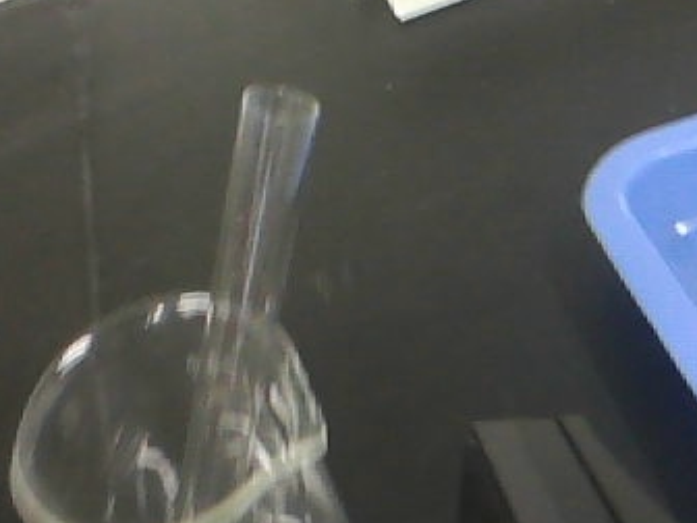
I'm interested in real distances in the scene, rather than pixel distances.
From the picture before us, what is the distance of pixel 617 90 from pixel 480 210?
8.9 cm

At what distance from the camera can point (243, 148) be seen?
0.244 m

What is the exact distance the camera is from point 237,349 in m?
0.278

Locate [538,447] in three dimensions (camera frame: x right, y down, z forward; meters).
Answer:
(0.019, 0.019, 0.108)

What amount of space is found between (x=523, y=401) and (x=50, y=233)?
0.249m

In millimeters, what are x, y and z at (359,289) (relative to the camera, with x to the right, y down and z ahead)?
(4, 12, 411)

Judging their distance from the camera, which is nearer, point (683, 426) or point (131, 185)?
point (683, 426)

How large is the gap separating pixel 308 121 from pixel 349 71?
29.2 cm

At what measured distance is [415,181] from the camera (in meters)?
0.449

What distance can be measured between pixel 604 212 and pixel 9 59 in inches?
16.37

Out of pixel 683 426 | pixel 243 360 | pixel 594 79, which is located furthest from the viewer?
pixel 594 79

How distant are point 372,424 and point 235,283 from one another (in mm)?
118

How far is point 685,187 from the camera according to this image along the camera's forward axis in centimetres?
38.4

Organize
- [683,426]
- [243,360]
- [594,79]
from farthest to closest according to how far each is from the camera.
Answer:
[594,79] > [683,426] > [243,360]

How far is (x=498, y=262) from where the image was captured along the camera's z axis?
1.326 ft

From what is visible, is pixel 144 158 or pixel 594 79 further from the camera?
pixel 144 158

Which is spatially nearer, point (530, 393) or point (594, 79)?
point (530, 393)

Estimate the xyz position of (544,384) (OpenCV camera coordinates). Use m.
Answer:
(0.066, 0.042, 0.360)

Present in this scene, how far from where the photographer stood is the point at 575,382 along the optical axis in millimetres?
357

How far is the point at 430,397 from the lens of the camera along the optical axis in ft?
1.200

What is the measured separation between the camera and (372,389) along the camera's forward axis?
374mm

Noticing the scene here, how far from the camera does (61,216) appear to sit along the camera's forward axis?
0.495 m

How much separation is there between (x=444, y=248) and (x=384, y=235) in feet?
0.089
